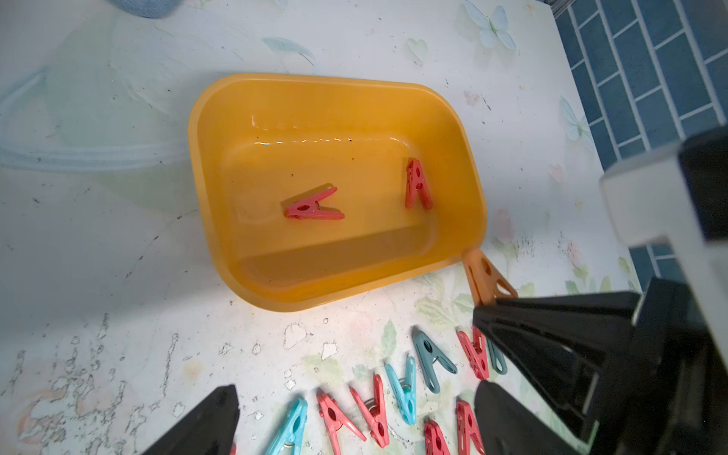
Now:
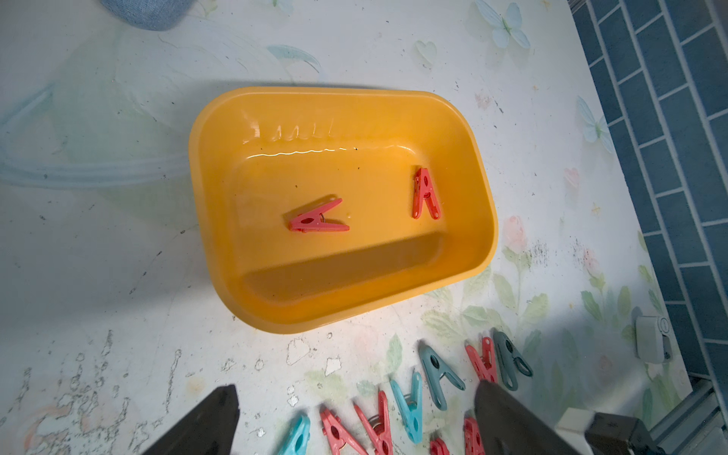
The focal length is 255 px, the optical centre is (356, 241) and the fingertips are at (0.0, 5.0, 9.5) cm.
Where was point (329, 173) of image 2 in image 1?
[324, 163]
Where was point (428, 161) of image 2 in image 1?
[420, 154]
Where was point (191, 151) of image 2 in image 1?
[190, 135]
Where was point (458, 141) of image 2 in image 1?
[449, 134]
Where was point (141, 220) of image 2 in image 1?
[138, 205]
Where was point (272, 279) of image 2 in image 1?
[269, 264]
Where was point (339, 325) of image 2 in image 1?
[335, 311]
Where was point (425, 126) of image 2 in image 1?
[417, 119]
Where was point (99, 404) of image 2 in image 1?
[95, 387]
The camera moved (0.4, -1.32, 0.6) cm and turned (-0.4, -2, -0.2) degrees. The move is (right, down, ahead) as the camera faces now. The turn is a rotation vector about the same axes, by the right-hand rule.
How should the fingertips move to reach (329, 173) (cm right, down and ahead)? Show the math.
In image 1: (324, 163)
Lens distortion: small, but non-square pixels can throw off triangulation
Estimated depth ≈ 25.7 cm
Right of the camera ≈ -2.8 cm
Down from the camera ≈ -6.4 cm
From the fingertips = (right, down, depth) − fingertips = (-2.8, -6.4, 25.7) − (0.0, 5.0, 9.5) = (-2.8, -11.4, 16.2) cm
Would the fingertips close on that exact spot? no
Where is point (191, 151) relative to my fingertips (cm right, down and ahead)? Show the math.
In image 1: (190, 135)
Lens distortion: small
Corrected for the turn = (190, 135) rotated by (0.4, 2, 0.2) degrees = (202, 135)
Shift in y = 135 − 151 = -16 px
Pixels from centre = 135 − 241 = -106 px
Depth = (focal length × move down − pixels from centre × move ahead) / shift = (255 × (-1.32) − (-106) × 0.6) / (-16) = (-336.6 − (-63.6)) / (-16) = -273 / (-16) = 17.1 cm
Right of the camera ≈ -11.1 cm
Down from the camera ≈ -5.7 cm
From the fingertips = (right, down, depth) − fingertips = (-11.1, -5.7, 17.1) − (0.0, 5.0, 9.5) = (-11.1, -10.7, 7.6) cm
Would the fingertips close on that exact spot? no
